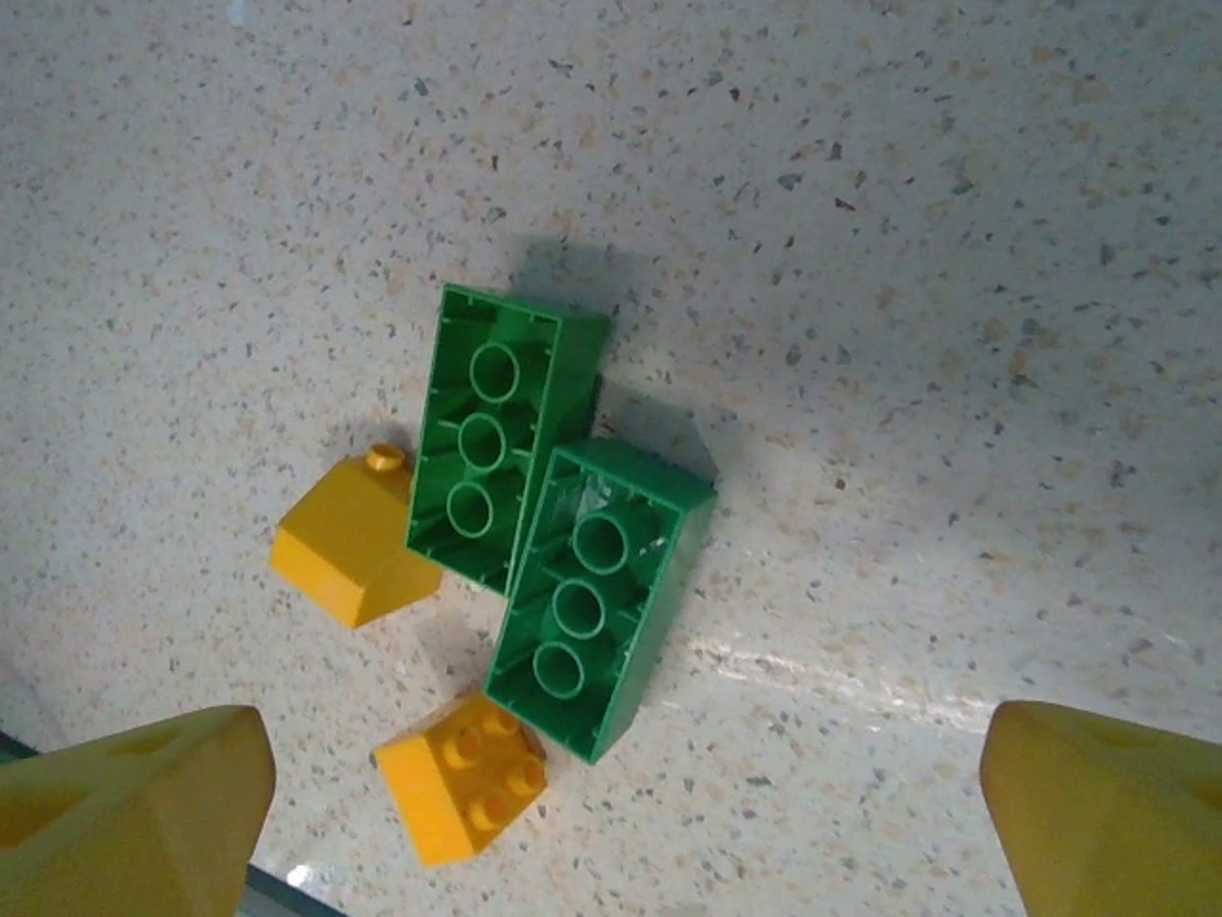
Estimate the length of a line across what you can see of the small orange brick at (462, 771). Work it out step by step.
Actual span ≈ 3.2 cm
Endpoints: (432, 721), (500, 834)
Span in pixels = √((500 - 432)² + (834 - 721)²) = 132 px
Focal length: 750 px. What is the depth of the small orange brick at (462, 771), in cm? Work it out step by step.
Depth = focal length × actual span / span in pixels = 750 × 3.2 / 132 = 18.2 cm
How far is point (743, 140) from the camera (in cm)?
15.0
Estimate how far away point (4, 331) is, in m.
0.29
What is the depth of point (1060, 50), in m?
0.12
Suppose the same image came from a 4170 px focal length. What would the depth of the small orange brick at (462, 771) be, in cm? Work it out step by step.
Depth = focal length × actual span / span in pixels = 4170 × 3.2 / 132 = 101.1 cm
